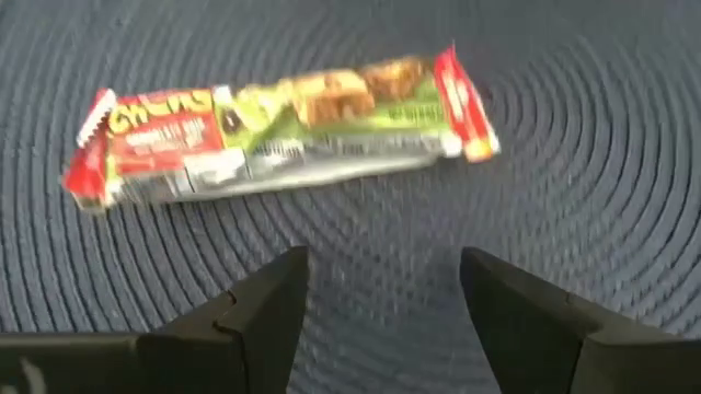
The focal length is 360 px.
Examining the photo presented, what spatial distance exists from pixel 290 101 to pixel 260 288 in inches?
2.44

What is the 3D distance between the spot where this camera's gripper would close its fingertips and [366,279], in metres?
0.013

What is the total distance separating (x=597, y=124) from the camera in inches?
5.15

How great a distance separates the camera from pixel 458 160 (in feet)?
0.417

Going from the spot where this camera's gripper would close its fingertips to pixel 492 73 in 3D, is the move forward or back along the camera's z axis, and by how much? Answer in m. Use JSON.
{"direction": "forward", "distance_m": 0.026}

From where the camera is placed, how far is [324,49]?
0.136 meters

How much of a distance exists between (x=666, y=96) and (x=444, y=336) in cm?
12.3

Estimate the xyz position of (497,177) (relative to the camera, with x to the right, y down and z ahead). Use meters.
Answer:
(0.052, -0.008, 0.126)

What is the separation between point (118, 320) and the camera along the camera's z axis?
4.52 inches

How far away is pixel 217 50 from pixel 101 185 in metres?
0.065

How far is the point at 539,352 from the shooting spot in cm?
6.9

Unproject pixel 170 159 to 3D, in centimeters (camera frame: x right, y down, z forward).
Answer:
(-5.5, -1.2, 10.8)

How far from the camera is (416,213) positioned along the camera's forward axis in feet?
0.403

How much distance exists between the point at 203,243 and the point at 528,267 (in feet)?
0.361

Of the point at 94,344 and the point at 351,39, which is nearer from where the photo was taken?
the point at 94,344

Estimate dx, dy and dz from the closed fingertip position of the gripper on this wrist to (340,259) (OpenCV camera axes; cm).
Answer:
(-1.4, 0.1, 1.0)

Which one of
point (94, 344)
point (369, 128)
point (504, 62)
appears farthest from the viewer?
point (504, 62)

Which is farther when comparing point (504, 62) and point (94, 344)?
point (504, 62)

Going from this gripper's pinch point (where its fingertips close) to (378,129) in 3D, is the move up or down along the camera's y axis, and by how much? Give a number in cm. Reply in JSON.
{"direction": "up", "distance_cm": 4.1}

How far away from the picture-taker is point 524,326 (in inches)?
2.90

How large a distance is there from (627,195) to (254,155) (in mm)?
129

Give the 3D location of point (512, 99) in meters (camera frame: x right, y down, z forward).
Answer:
(0.060, -0.038, 0.133)

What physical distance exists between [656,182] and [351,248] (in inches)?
4.40

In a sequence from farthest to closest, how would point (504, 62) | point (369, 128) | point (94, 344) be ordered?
1. point (504, 62)
2. point (369, 128)
3. point (94, 344)

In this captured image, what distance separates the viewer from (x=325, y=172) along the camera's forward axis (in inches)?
4.58

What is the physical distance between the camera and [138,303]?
11.6 centimetres
